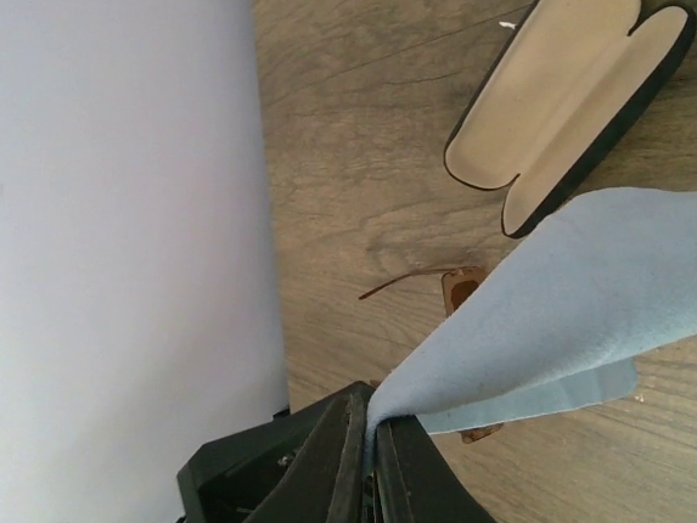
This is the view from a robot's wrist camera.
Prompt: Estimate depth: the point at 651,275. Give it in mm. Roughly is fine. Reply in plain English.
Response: The depth is 115 mm.

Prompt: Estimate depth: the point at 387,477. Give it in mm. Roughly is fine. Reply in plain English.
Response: The depth is 65 mm.

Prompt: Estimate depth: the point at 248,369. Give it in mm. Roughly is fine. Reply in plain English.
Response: The depth is 740 mm.

